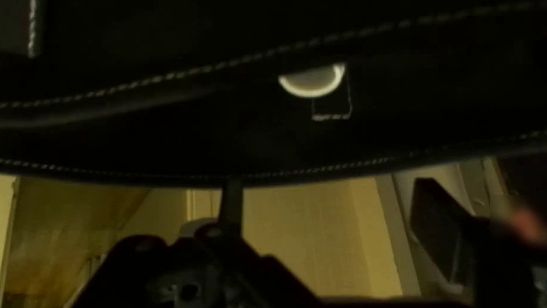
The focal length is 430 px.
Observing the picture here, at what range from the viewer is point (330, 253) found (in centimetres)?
191.8

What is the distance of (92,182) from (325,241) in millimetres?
1714

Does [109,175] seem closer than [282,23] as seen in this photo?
No

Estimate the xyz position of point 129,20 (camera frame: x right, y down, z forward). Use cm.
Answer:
(-5.3, -4.9, 15.6)

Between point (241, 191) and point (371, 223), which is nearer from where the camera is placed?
point (241, 191)

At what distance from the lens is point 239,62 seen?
5.77 inches

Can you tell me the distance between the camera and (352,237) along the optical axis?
2037mm

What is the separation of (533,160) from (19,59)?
3.800ft

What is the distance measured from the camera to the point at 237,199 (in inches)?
5.66

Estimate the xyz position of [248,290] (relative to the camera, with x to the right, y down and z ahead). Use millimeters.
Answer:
(-5, 29, 91)

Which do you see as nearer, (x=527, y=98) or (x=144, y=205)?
(x=527, y=98)

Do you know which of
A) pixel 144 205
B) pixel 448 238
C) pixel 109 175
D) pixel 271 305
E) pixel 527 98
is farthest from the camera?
pixel 144 205

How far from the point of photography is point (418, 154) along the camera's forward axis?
10.57 inches

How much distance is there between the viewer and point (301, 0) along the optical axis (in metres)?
0.149

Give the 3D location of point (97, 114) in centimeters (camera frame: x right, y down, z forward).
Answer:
(-6.2, -1.4, 15.1)

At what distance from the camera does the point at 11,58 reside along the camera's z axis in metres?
0.158

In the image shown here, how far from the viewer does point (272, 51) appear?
147 mm

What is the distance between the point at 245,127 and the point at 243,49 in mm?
151

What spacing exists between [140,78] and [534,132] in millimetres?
196

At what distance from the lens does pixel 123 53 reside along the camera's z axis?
0.156 meters

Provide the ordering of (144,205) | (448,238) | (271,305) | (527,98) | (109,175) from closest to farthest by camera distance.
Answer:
(271,305), (448,238), (527,98), (109,175), (144,205)

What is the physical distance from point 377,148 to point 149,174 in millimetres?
165

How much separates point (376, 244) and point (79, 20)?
6.463ft
